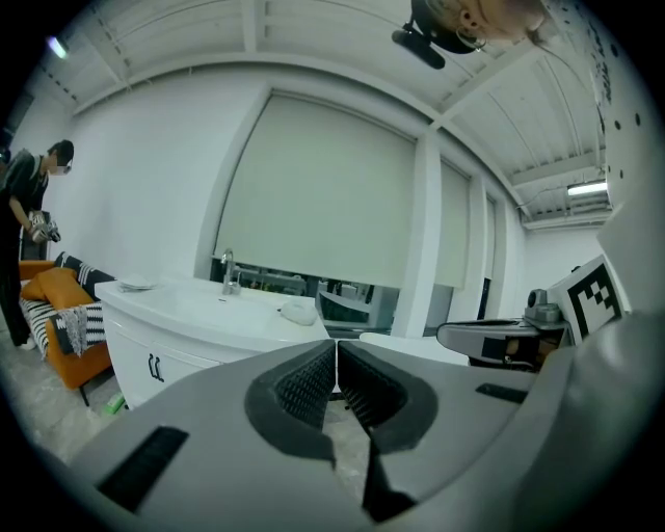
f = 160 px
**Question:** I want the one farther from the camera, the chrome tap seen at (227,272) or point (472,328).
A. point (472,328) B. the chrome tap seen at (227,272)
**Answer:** B

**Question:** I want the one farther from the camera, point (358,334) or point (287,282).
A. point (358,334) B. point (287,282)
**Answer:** B

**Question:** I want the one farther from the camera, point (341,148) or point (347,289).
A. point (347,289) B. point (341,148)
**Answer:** A

